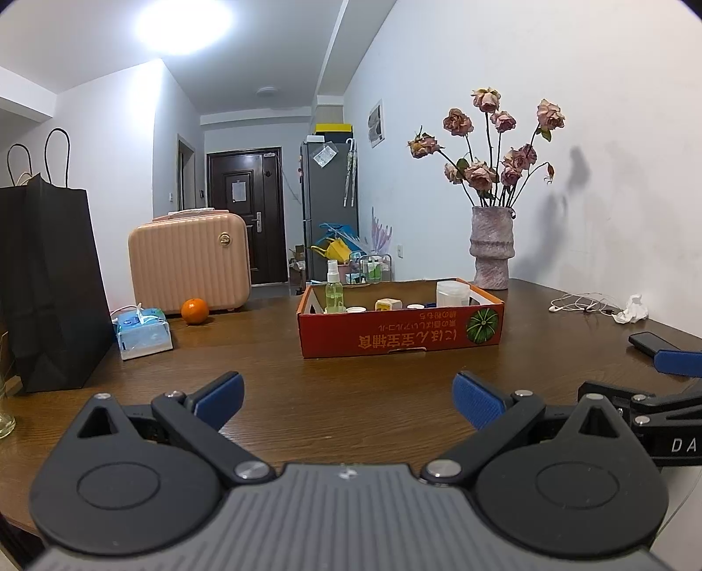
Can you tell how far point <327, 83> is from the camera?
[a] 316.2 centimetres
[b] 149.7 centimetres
a
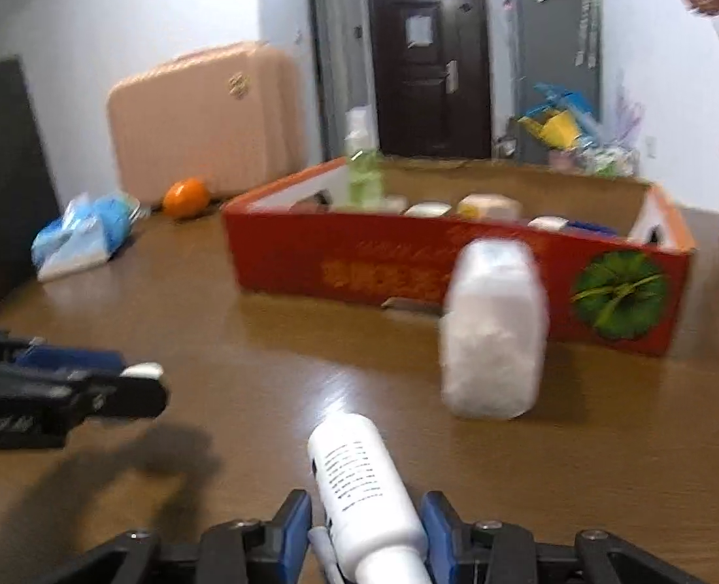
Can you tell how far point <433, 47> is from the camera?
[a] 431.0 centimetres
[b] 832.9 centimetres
a
